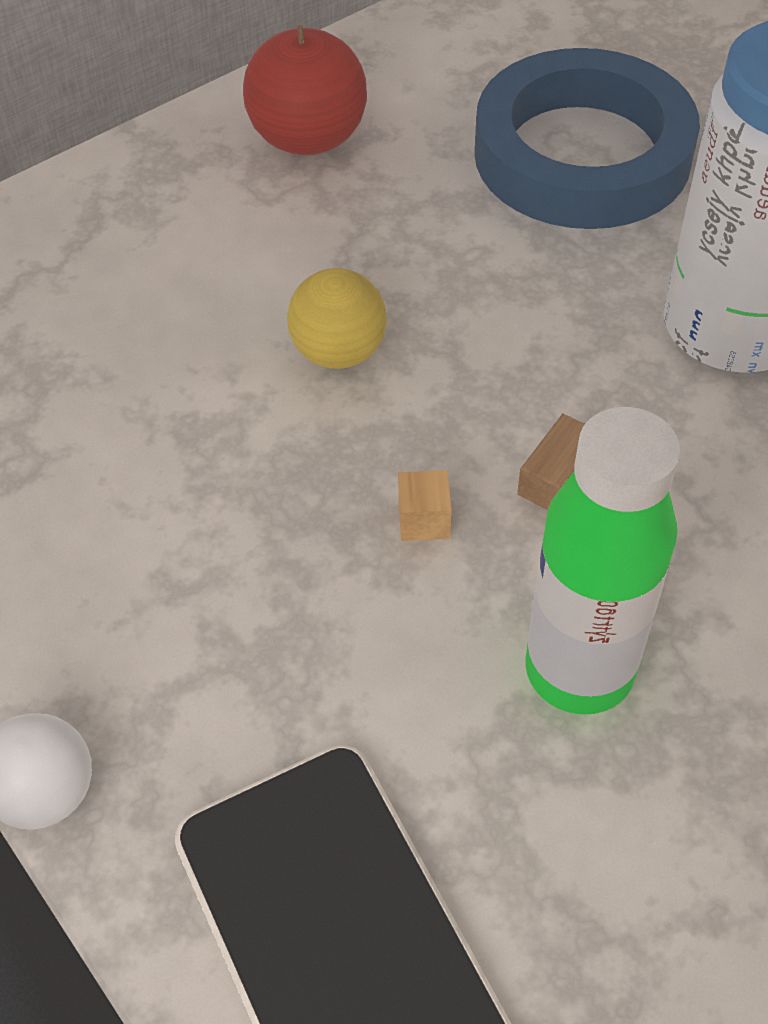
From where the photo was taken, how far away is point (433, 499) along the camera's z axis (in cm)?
52.4

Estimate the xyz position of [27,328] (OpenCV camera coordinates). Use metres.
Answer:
(-0.165, -0.085, 0.609)

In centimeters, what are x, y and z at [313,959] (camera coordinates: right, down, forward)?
(-2.3, 14.7, 43.2)

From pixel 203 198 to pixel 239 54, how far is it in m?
0.530

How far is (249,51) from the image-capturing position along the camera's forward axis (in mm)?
1136

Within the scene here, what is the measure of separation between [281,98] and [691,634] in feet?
1.063

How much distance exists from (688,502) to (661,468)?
0.165 meters

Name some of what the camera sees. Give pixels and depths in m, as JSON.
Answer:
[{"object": "ball", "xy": [336, 318], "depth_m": 0.558}, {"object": "bottle", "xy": [603, 562], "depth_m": 0.410}]

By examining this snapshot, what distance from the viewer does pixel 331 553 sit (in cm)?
53.4

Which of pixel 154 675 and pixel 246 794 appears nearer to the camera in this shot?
pixel 246 794

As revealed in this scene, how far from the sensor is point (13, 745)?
1.455ft

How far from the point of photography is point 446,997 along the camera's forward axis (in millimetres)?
424

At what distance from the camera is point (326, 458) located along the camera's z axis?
562 millimetres

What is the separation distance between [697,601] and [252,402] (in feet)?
0.688

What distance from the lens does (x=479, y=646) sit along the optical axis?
1.667 ft

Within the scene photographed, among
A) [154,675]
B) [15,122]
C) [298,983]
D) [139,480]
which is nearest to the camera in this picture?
[298,983]

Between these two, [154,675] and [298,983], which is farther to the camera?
[154,675]

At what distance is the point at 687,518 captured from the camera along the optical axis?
0.541 meters
